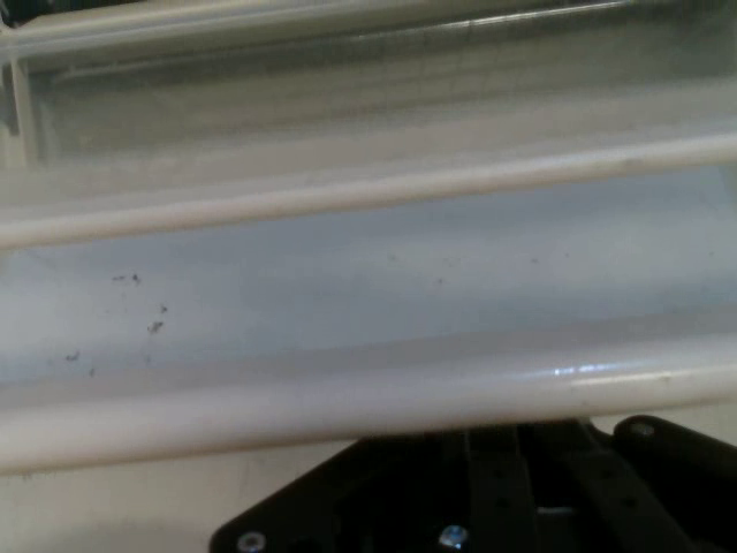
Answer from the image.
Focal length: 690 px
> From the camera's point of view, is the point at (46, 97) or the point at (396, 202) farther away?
the point at (46, 97)
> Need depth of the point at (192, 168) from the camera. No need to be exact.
14 cm
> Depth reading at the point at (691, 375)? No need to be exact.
14 cm
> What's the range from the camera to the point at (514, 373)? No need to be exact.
14 cm
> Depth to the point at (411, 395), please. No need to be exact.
14 cm
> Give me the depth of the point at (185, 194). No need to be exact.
13 cm
